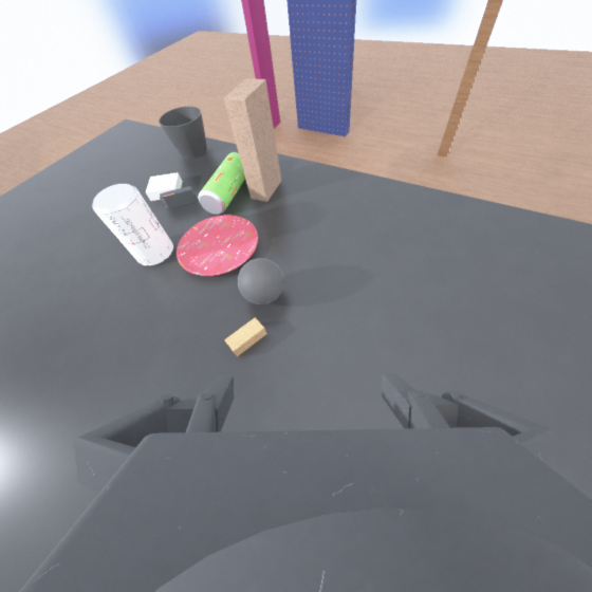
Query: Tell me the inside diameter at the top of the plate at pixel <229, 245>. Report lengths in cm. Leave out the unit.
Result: 13.8
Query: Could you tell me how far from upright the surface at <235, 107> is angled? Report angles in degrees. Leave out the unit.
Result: 0
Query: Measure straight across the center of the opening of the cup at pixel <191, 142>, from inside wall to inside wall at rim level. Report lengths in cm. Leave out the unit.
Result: 9.1
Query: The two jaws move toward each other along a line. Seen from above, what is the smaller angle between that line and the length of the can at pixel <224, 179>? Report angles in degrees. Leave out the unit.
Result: 72
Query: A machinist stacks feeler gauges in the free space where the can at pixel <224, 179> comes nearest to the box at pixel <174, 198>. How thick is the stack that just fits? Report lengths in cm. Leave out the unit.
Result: 3.1
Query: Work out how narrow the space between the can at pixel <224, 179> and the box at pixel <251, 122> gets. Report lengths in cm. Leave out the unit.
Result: 2.5
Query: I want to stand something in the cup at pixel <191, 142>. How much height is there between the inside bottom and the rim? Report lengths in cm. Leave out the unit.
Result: 7.8
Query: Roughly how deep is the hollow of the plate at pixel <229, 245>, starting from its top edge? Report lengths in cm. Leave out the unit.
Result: 0.8
